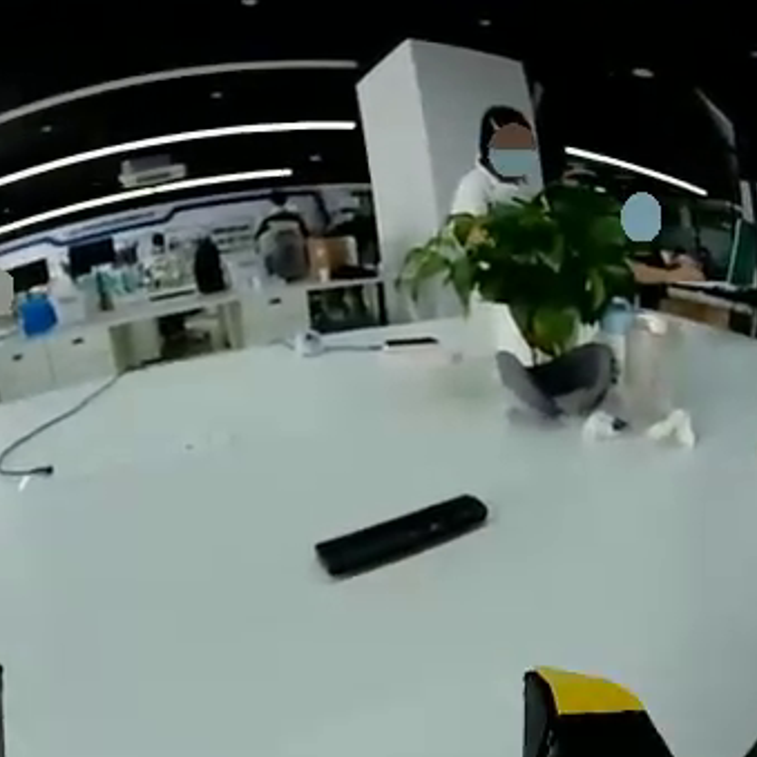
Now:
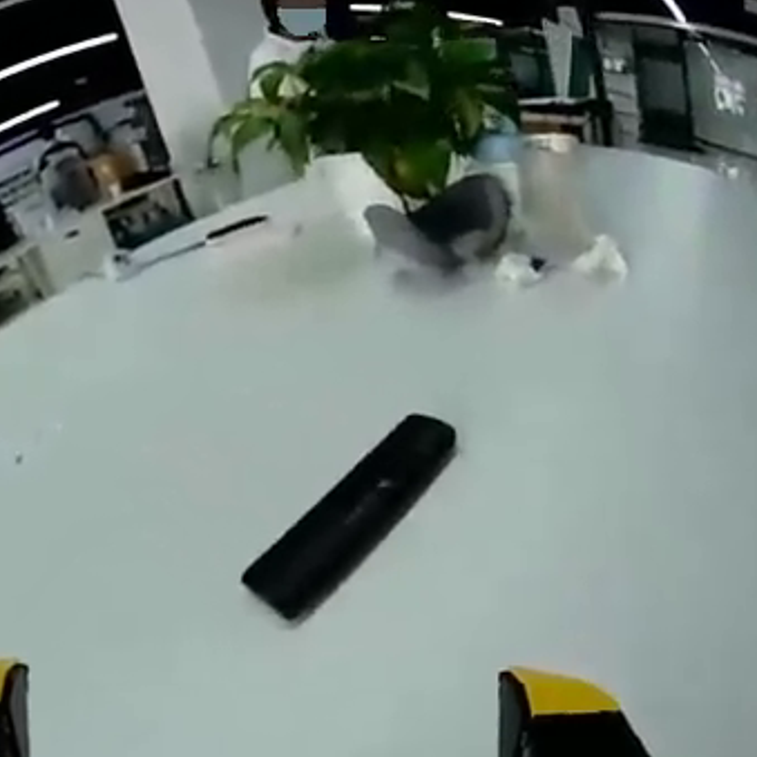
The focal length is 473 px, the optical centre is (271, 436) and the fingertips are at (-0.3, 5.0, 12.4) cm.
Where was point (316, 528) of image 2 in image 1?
[380, 534]
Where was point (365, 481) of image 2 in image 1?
[423, 519]
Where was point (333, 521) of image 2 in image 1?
[393, 533]
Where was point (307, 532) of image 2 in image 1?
[374, 534]
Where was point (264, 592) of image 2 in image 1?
[327, 559]
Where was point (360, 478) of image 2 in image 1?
[421, 517]
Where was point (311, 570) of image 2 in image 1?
[362, 555]
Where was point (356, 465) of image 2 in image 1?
[422, 509]
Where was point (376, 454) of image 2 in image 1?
[436, 508]
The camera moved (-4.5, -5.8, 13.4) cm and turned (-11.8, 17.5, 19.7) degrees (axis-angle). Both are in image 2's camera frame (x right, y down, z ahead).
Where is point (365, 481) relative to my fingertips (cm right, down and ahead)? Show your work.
Match in image 1: (423, 519)
Lens distortion: too large to triangulate
Depth ≈ 26.0 cm
Right of the camera = (x - centre x) * depth / focal length = (365 - 271) * 26.0 / 473 = 5.2 cm
Down from the camera = (y - centre y) * depth / focal length = (481 - 436) * 26.0 / 473 = 2.5 cm
From the fingertips = (right, down, depth) - fingertips = (5.2, 2.5, 26.0) - (-0.3, 5.0, 12.4) = (5.5, -2.5, 13.6) cm
Would closing now pinch that exact spot? no
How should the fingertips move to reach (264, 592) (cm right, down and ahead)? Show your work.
Match in image 1: (327, 559)
Lens distortion: small
With the camera's turn undone = (327, 559) rotated by (11.8, -17.5, -19.7) degrees = (205, 459)
Shift in y = 459 - 592 = -133 px
Pixels from centre = 459 - 436 = 23 px
Depth = (focal length * move down - pixels from centre * move ahead) / shift = (473 * (-5.8) - 23 * 13.4) / (-133) = (-2743.4 - 308.2) / (-133) = -3051.6 / (-133) = 22.9 cm
Right of the camera ≈ -0.3 cm
Down from the camera ≈ 7.9 cm
From the fingertips = (right, down, depth) - fingertips = (-0.3, 7.9, 22.9) - (-0.3, 5.0, 12.4) = (0.0, 2.9, 10.5) cm
Would closing now pinch that exact spot? no
